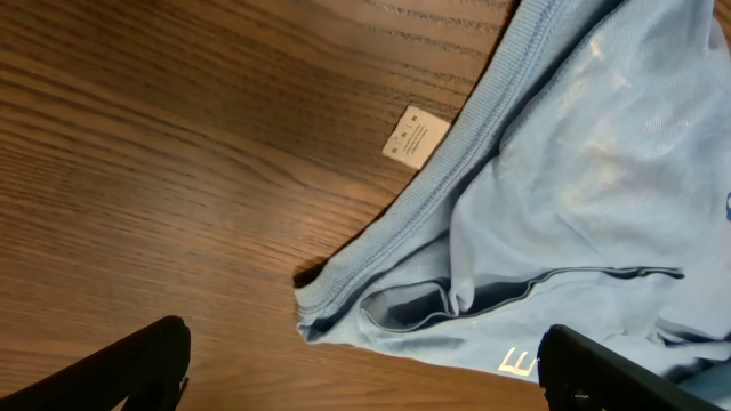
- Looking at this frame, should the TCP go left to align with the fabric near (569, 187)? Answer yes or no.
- no
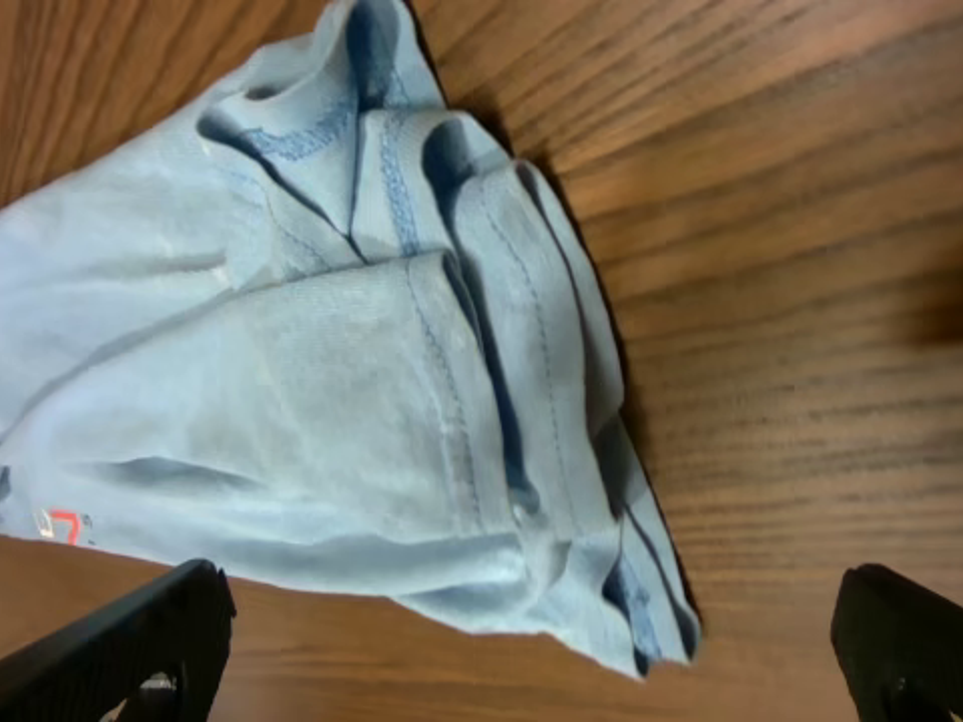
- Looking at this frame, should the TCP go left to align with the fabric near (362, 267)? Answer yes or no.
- yes
